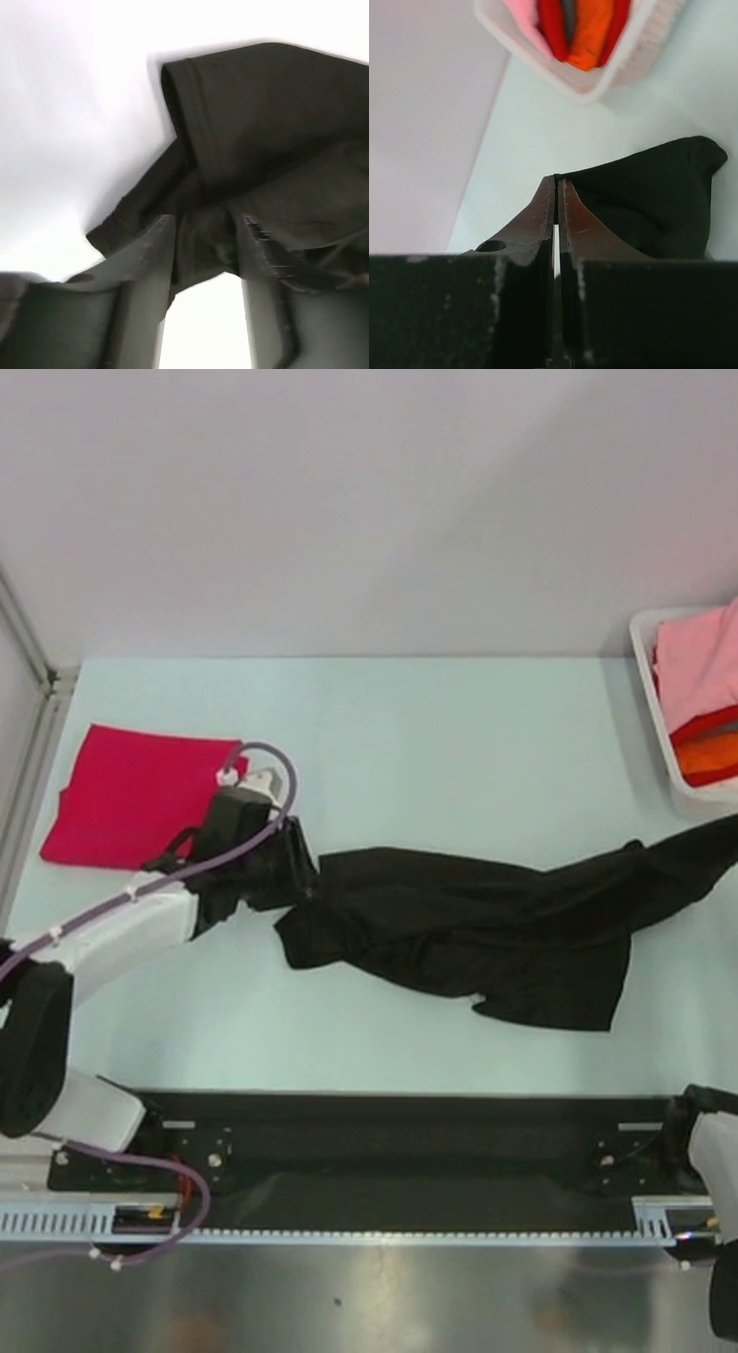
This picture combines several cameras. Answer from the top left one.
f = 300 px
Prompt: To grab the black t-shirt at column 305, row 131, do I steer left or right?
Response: right

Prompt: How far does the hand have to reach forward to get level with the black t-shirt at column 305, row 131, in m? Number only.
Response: 0.097

